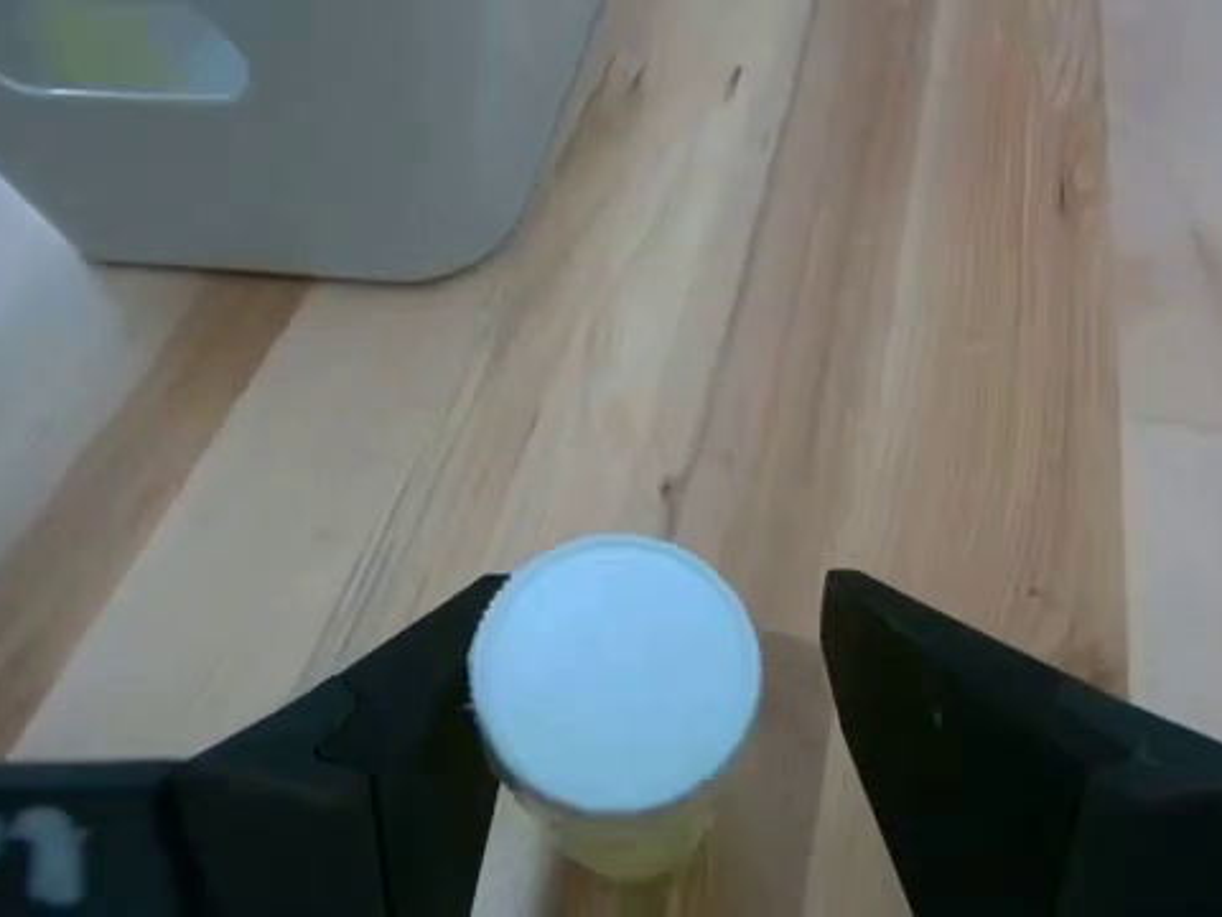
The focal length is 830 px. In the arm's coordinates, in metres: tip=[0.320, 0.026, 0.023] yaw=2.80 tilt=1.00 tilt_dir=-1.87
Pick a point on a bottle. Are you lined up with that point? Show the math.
Bottle: pixel (614, 676)
Spot straight below the gripper: (677, 709)
Offset right in the picture ~ -0.007 m
Offset up in the picture ~ -0.019 m (measured parallel to the ground, though from here the point appears above the landing spot)
Picture right, in the arm's axes = (cos(yaw), sin(yaw)) = (cos(2.80), sin(2.80)) = (-0.942, 0.335)
Picture up, in the arm's axes = (-sin(yaw), cos(yaw)) = (-0.335, -0.942)
Move = offset right * picture right + offset up * picture up = -0.007 * (-0.942, 0.335) + (-0.019) * (-0.335, -0.942) = (0.013, 0.016) m
New position = tip + move = (0.320, 0.026) + (0.013, 0.016) = (0.333, 0.042) m
Length of the move = sqrt(0.013**2 + 0.016**2) = 0.021 m
Lined up (within 0.02 m)? 0.021 >= 0.02, so no
